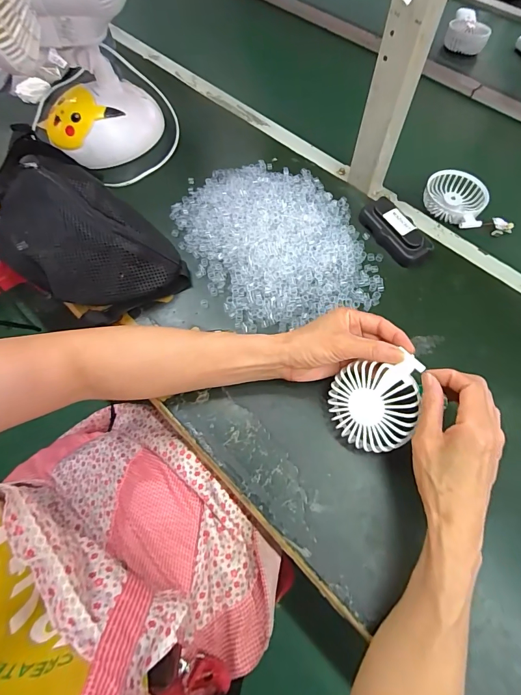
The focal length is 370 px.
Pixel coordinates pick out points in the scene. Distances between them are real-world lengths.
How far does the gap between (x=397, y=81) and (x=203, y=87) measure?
1.356ft

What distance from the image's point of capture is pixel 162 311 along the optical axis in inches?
18.27

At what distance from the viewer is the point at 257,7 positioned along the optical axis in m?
0.828

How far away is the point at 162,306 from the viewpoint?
46.7 cm

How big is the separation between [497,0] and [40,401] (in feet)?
4.210

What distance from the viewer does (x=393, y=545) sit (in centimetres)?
37.2

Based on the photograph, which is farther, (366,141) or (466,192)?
(466,192)

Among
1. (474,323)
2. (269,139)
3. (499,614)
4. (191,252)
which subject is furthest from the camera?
(269,139)

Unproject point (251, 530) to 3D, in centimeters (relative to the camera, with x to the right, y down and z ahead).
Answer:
(-0.8, 19.3, 43.9)

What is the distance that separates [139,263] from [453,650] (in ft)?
1.441

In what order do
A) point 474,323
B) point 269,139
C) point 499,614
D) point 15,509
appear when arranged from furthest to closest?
point 269,139, point 474,323, point 499,614, point 15,509

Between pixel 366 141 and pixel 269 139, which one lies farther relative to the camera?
pixel 269 139

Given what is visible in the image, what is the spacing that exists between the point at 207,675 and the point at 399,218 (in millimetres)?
532

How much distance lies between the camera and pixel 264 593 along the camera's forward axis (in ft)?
1.333

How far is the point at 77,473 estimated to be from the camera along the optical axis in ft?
1.613

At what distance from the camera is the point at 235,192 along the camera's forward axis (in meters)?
0.506

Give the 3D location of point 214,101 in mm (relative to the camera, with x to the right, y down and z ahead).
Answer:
(-83, -450, 621)

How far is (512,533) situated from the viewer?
1.207 feet

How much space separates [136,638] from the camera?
0.299 meters

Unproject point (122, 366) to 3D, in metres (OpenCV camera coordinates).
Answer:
(-0.133, 0.013, 0.375)

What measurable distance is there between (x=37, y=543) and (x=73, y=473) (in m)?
0.226

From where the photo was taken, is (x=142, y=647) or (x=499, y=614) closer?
(x=142, y=647)

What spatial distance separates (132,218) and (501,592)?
524mm
